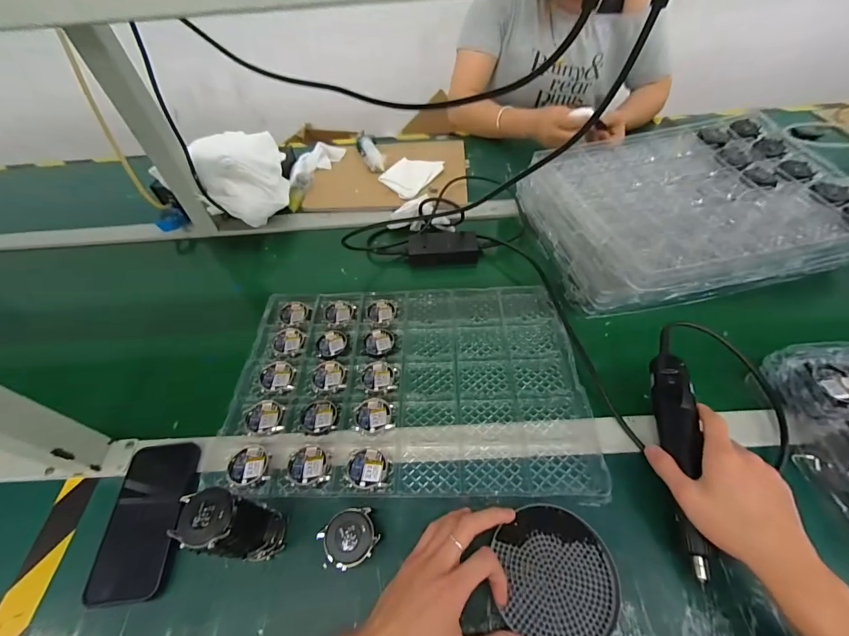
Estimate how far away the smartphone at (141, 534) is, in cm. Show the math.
Opposite edges: (174, 443), (117, 604)
True size across the view ≈ 18.3 cm
Apparent size = √((174 - 117)² + (604 - 443)²) = 171 px
Focal length ≈ 360 px
Depth = focal length · true size / apparent size = 360 · 18.3 / 171 = 38.5 cm
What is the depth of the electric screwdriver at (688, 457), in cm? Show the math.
Opposite edges: (664, 353), (708, 581)
True size across the view ≈ 24.1 cm
Apparent size = √((708 - 664)² + (581 - 353)²) = 232 px
Depth = focal length · true size / apparent size = 360 · 24.1 / 232 = 37.4 cm
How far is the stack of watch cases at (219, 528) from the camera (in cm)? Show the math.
Opposite edges: (179, 514), (285, 536)
True size across the view ≈ 10.1 cm
Apparent size = √((285 - 179)² + (536 - 514)²) = 108 px
Depth = focal length · true size / apparent size = 360 · 10.1 / 108 = 33.7 cm
